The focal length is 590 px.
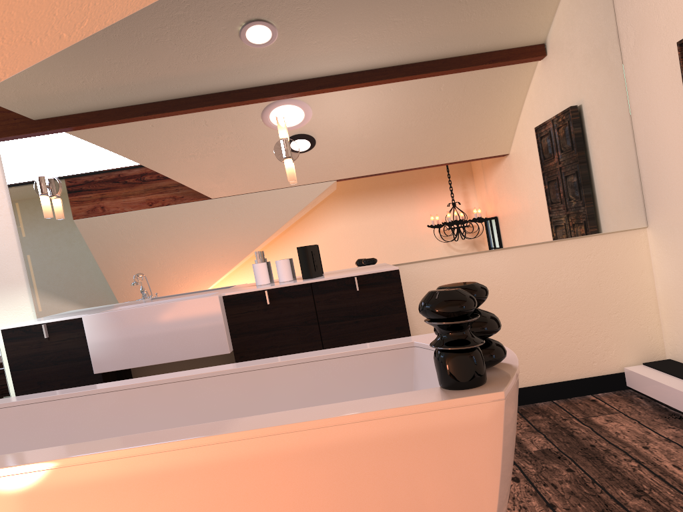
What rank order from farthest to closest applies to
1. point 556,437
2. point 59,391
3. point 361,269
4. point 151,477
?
point 361,269 → point 556,437 → point 59,391 → point 151,477

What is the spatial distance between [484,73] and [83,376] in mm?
2481

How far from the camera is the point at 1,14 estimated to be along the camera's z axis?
26.8 inches

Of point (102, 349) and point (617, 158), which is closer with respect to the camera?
point (102, 349)

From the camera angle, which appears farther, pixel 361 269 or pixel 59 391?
pixel 361 269

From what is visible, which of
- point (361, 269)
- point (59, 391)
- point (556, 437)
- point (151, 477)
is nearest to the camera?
point (151, 477)

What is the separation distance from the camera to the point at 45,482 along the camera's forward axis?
1.16 m

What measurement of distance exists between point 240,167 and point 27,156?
1093mm

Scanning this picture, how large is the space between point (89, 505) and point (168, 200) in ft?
6.90

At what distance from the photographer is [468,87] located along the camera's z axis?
3.06m

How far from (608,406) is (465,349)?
2095mm

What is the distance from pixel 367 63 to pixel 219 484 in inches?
96.5

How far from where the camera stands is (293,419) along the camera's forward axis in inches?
46.5

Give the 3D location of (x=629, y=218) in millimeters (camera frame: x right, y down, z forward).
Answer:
(1501, -320, 3082)

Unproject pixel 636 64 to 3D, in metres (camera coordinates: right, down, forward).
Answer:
(1.47, -1.07, 2.95)

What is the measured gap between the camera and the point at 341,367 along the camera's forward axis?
6.06ft

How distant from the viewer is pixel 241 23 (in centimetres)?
305

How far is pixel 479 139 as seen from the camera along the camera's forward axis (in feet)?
10.0

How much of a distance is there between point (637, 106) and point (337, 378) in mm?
2237

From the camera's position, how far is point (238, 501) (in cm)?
117

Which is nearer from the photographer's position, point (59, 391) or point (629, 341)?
point (59, 391)

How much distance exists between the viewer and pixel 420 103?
10.0ft

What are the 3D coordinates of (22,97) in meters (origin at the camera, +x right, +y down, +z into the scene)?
(-1.63, -0.94, 3.03)
